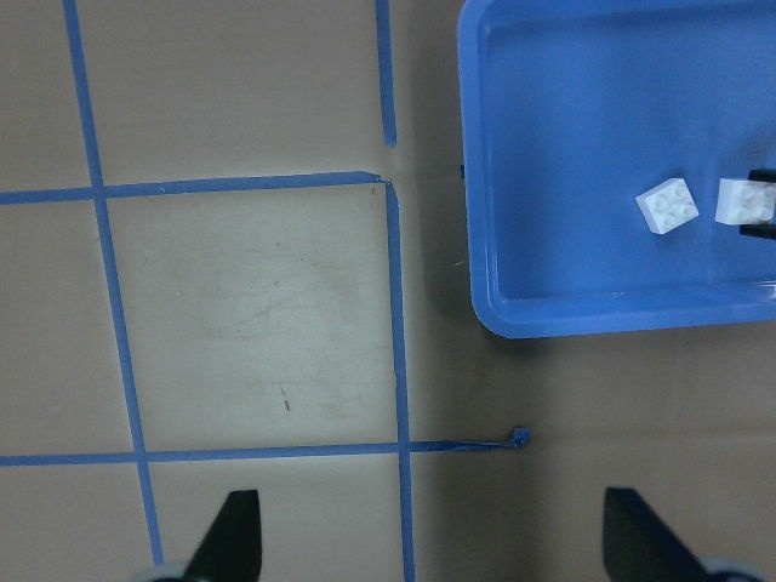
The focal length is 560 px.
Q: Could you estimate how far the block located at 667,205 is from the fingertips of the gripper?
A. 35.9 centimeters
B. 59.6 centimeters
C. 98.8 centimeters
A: A.
